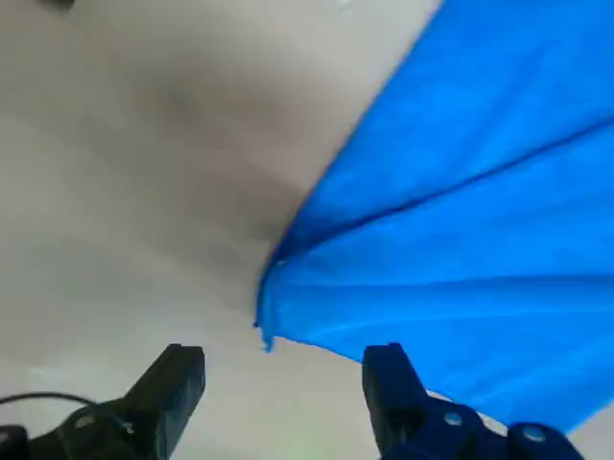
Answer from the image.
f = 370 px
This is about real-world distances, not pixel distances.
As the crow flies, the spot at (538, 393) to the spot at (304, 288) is 26 cm.
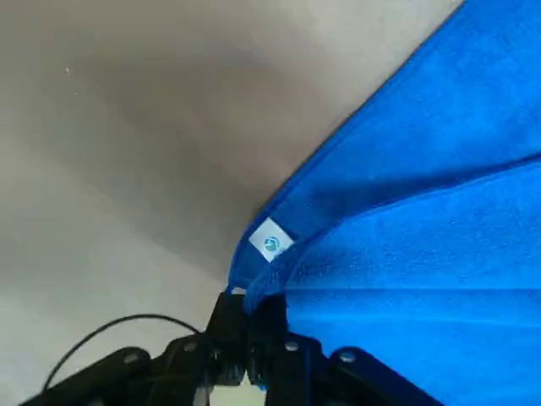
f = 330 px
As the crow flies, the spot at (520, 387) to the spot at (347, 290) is 19 cm.
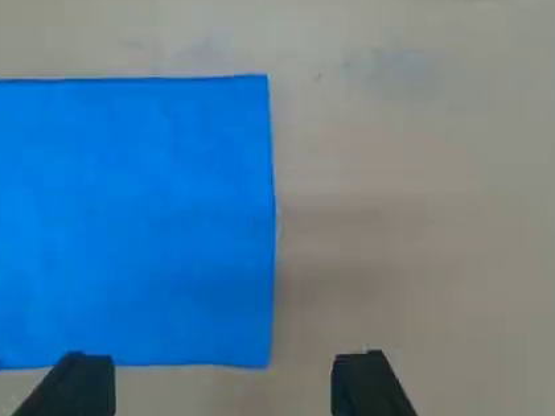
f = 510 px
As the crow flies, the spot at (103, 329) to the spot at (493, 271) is 48 cm.
